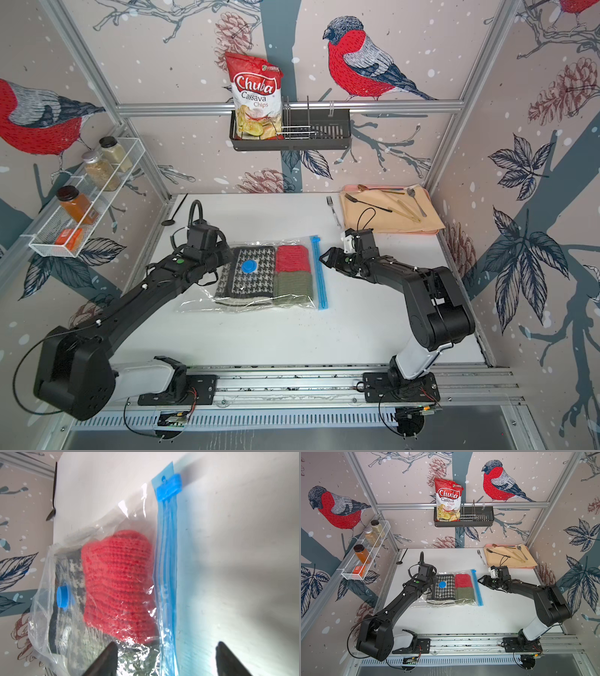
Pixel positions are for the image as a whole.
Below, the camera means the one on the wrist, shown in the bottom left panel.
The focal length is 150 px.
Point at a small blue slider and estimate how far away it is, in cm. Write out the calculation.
Pixel: (169, 488)
Edges: (157, 497), (181, 479)
Span in the image = sqrt((181 - 157)**2 + (497 - 479)**2) = 30 px
Physical span ~ 2.7 cm
Depth = focal length * physical span / span in the image = 150 * 2.7 / 30 = 13.5 cm
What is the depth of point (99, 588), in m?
0.164
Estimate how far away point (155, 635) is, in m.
0.138
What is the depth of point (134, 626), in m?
0.136
